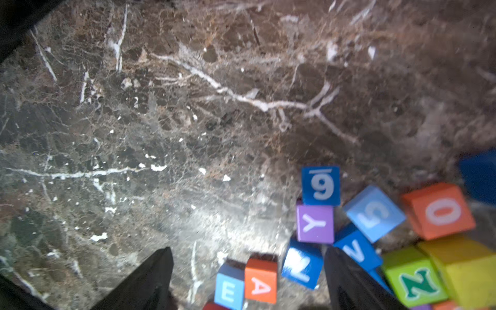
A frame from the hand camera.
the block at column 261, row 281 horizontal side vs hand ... Right.
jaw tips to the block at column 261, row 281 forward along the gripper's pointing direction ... 3.7 cm.
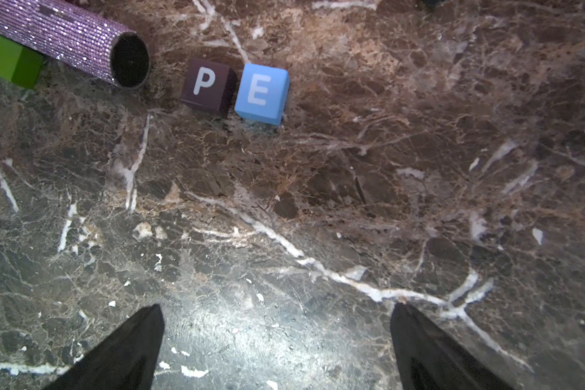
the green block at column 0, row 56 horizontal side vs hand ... Left.
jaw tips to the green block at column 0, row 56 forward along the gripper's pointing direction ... 14.1 cm.
